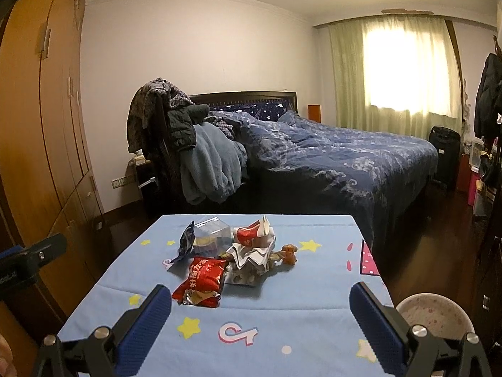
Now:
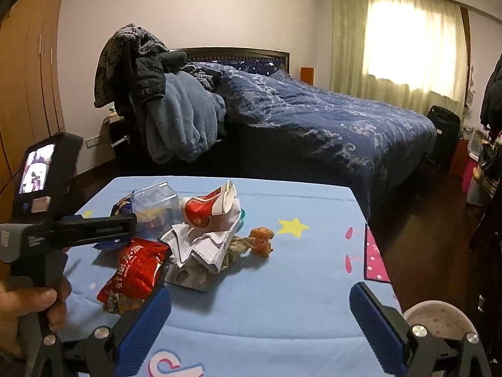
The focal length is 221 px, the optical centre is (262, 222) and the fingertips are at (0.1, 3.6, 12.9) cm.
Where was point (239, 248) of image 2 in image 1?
[275, 258]
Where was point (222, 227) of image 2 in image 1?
[262, 245]
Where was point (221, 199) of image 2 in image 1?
[262, 226]
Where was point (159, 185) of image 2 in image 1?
[214, 220]
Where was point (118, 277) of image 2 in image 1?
[192, 279]
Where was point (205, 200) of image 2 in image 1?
[249, 229]
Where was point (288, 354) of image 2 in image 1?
[312, 317]
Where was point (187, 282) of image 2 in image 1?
[241, 282]
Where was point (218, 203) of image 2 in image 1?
[260, 229]
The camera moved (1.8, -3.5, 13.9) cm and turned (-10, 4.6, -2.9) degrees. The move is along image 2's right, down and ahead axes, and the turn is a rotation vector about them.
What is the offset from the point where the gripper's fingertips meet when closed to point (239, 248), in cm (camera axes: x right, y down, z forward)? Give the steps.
Same point in image 1: (275, 258)
Lens distortion: small
Corrected for the turn = (275, 258) rotated by (10, -4.6, 2.9) degrees = (256, 219)
Parallax in y = 219 - 248 = -29 px
Pixels from centre = 219 - 222 = -3 px
Depth = (focal length * move down - pixels from centre * move ahead) / parallax = (221 * (-3.5) - (-3) * 13.9) / (-29) = (-773.5 - (-41.7)) / (-29) = -731.8 / (-29) = 25.2 cm
Right of the camera = (x - centre x) * depth / focal length = (239 - 262) * 25.2 / 221 = -2.6 cm
Down from the camera = (y - centre y) * depth / focal length = (248 - 222) * 25.2 / 221 = 3.0 cm
From the fingertips = (right, down, depth) - fingertips = (-2.6, 3.0, 25.2) - (0.1, 3.6, 12.9) = (-2.7, -0.6, 12.3) cm
Would closing now pinch that exact spot? no
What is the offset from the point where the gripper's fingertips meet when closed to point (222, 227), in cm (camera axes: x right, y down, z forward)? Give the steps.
Same point in image 1: (262, 245)
Lens distortion: too large to triangulate
Depth by eye ≈ 25.0 cm
Right of the camera = (x - centre x) * depth / focal length = (222 - 262) * 25.0 / 221 = -4.5 cm
Down from the camera = (y - centre y) * depth / focal length = (227 - 222) * 25.0 / 221 = 0.6 cm
From the fingertips = (right, down, depth) - fingertips = (-4.5, 0.6, 25.0) - (0.1, 3.6, 12.9) = (-4.6, -3.0, 12.1) cm
Would closing now pinch that exact spot? no
